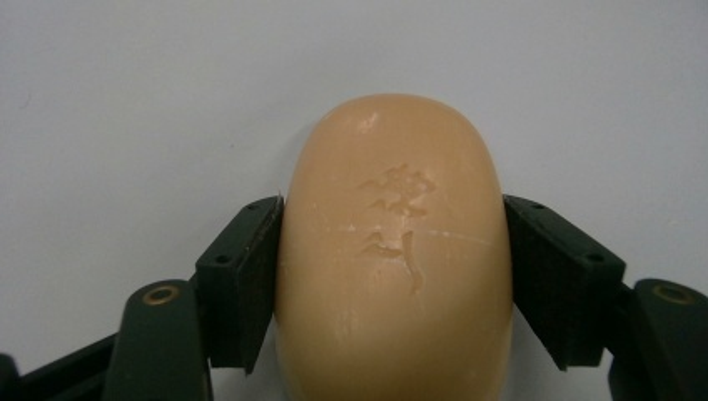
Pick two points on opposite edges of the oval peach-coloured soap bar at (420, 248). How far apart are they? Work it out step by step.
Physical size ~ 5.1 cm
Edge pixels: (281, 248), (508, 248)
Apparent size = 508 - 281 = 227 px
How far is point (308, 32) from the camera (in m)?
0.14
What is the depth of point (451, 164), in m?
0.08
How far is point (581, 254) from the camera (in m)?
0.07
